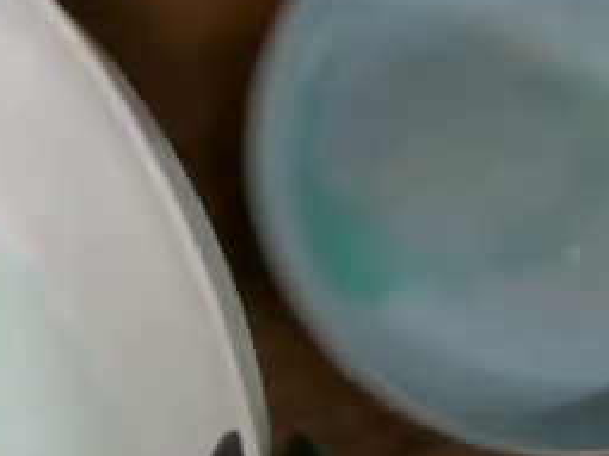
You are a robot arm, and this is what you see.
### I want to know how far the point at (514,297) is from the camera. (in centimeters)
approximately 24.7 centimeters

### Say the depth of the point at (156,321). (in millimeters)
approximately 111 millimeters

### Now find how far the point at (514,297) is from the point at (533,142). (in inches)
approximately 2.0 inches

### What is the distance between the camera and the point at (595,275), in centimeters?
approximately 24.8 centimeters

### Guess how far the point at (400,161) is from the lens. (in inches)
approximately 10.0 inches

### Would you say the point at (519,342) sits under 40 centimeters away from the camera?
yep

